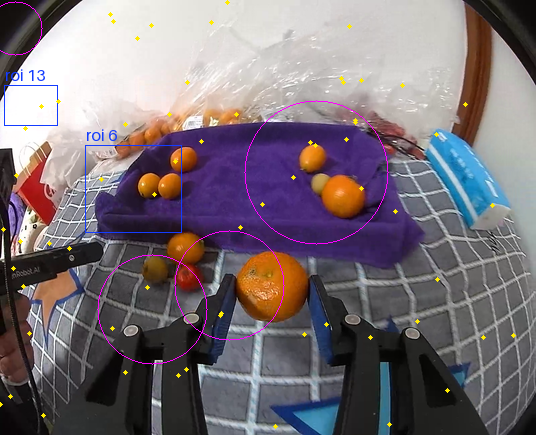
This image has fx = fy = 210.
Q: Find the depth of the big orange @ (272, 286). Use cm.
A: 10 centimeters
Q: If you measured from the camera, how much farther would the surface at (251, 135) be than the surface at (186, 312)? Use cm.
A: 15 centimeters
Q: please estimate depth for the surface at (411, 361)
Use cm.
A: 5 centimeters
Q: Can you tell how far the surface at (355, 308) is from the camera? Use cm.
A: 15 centimeters
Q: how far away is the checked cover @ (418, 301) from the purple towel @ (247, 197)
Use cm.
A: 21 centimeters
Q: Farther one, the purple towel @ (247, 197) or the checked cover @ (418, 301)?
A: the purple towel
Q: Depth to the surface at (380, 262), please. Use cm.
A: 17 centimeters
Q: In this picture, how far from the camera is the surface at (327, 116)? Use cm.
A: 30 centimeters
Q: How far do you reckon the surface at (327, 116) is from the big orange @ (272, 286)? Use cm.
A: 31 centimeters
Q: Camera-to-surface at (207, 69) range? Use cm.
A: 29 centimeters
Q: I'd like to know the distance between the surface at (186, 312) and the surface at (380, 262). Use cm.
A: 18 centimeters
